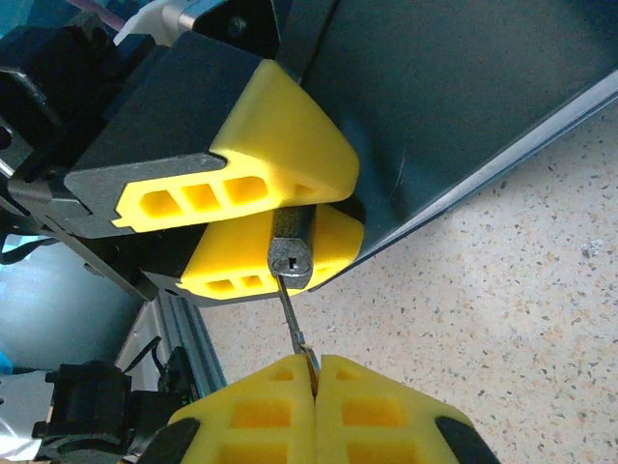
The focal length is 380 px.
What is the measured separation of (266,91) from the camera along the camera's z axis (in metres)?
0.094

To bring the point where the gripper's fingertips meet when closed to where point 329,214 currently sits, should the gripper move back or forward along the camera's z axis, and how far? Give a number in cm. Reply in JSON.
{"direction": "forward", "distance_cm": 2.9}

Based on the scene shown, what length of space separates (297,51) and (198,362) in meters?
0.446

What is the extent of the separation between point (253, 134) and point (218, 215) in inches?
1.00

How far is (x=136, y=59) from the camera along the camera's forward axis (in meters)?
0.121

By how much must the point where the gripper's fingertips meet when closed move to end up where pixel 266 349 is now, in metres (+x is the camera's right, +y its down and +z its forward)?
(-0.045, 0.077, 0.279)

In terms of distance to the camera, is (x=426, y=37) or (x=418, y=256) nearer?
(x=426, y=37)

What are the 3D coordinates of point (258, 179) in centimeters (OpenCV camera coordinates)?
(-1.3, -1.5, 9.7)

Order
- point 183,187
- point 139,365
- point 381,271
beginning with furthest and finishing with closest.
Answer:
point 139,365 > point 381,271 > point 183,187

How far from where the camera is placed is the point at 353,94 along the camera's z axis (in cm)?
9.5

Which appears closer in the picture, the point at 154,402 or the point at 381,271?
the point at 381,271

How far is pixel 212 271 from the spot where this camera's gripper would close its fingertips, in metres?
0.052

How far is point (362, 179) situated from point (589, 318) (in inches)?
5.87

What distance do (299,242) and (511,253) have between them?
16.7 centimetres

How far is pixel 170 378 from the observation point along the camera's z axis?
489 mm

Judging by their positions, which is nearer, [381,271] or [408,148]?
[408,148]

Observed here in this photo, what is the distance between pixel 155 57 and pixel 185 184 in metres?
0.056

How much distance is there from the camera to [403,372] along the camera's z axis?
0.249 metres

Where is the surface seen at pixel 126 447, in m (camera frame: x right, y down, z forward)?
(-0.182, 0.209, 0.371)

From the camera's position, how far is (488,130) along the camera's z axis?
7.6 centimetres

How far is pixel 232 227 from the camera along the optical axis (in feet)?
0.427

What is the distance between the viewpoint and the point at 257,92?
93 millimetres

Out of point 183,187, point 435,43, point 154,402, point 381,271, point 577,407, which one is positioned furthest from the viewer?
point 154,402

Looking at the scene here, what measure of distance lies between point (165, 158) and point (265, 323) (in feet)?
1.053

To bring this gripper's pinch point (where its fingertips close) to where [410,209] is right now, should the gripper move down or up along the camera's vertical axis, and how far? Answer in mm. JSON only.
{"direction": "up", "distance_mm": 42}

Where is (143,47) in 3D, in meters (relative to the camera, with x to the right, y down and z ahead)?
(-0.055, -0.062, 0.123)

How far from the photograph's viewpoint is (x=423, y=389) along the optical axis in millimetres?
235
